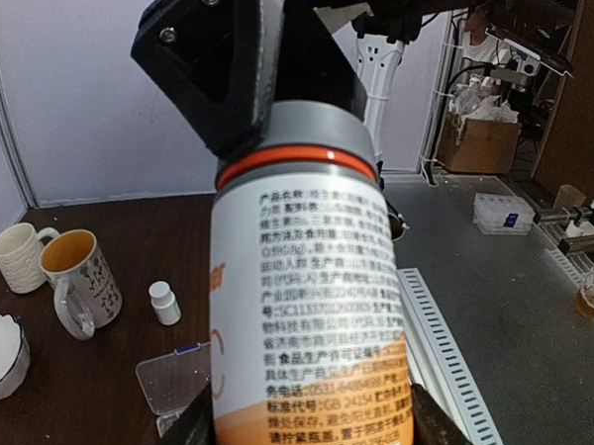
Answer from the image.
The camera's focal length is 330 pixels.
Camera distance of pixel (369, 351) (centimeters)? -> Roughly 6.5 cm.
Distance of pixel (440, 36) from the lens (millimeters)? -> Roughly 606 mm.
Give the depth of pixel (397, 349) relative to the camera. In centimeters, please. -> Roughly 7.1 cm.
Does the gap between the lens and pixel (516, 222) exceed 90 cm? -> No.
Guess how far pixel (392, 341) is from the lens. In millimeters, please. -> Roughly 70 mm.
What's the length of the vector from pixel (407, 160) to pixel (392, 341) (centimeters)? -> Roughly 78.0 cm.
